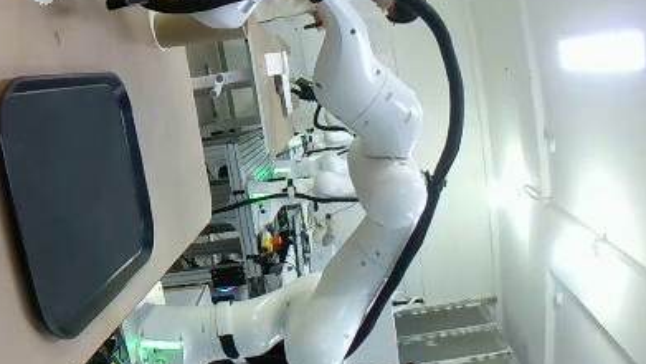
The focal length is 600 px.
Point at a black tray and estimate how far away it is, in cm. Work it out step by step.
Pixel: (70, 161)
Endpoints: (53, 77), (100, 312)
Size in pixels = √((100 − 53)² + (312 − 77)²) = 240 px
True size ≈ 26.5 cm
Depth = focal length × true size / size in pixels = 600 × 26.5 / 240 = 66.2 cm
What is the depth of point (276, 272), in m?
2.760
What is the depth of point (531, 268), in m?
4.370
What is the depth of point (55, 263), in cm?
59.1
